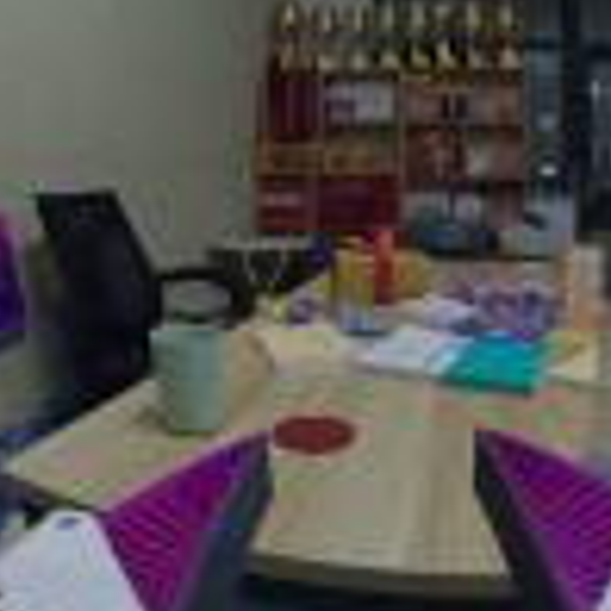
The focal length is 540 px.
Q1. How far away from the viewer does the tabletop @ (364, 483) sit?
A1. 0.502 m

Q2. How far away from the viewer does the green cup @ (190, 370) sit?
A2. 0.566 m

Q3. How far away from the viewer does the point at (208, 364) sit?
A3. 0.577 m

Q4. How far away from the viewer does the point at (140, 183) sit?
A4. 2.497 m

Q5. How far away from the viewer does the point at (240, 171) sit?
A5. 3.501 m

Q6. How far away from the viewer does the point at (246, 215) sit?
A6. 3.676 m

